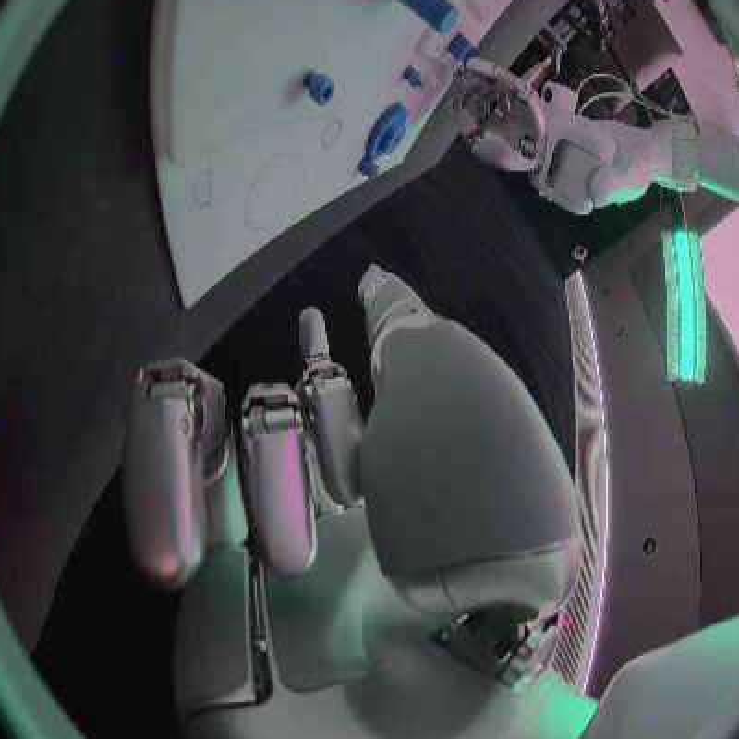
Query: Note to self: check how much farther pixel (363, 152) is from the camera than pixel (244, 202). [m] Answer in JSON.
Result: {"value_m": 0.092}
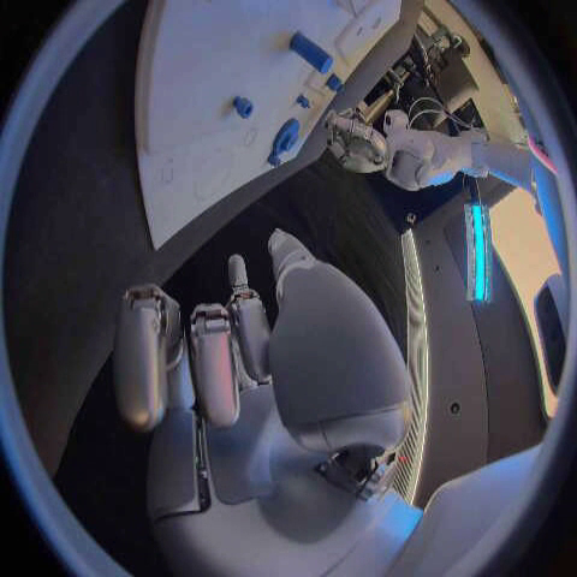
Query: Note to self: check how much farther pixel (278, 113) is from the camera than pixel (230, 119). [m] Answer in JSON.
Result: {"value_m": 0.052}
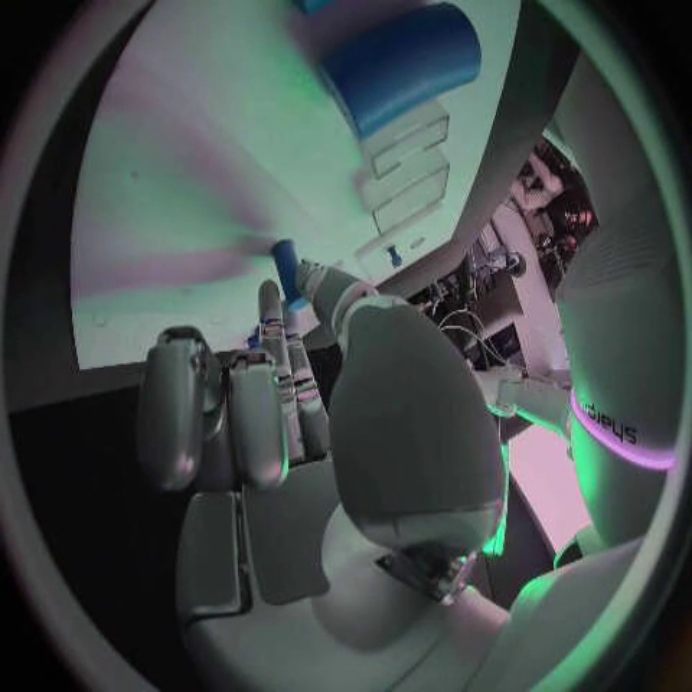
Query: Note to self: check how much farther pixel (447, 150) is from the camera than pixel (268, 160). [m] Answer in JSON.
Result: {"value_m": 0.036}
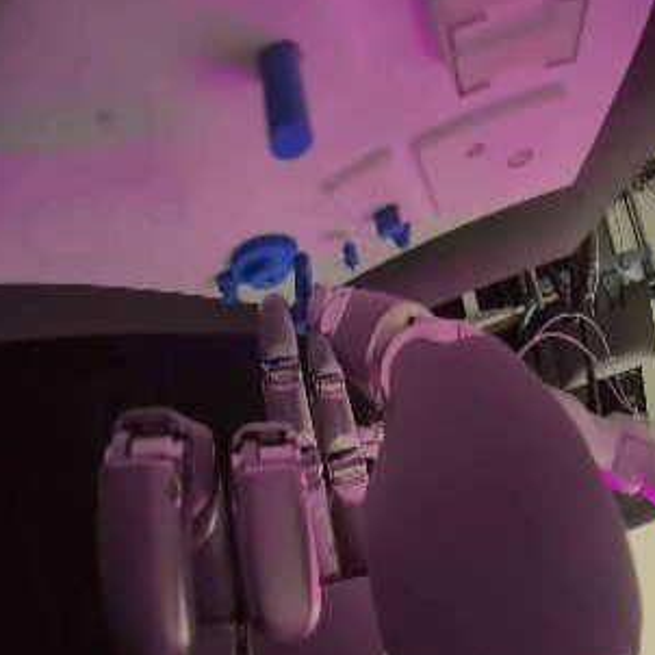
Query: Note to self: check how much farther pixel (202, 233) is from the camera than pixel (350, 150). [m] Answer in JSON.
Result: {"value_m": 0.028}
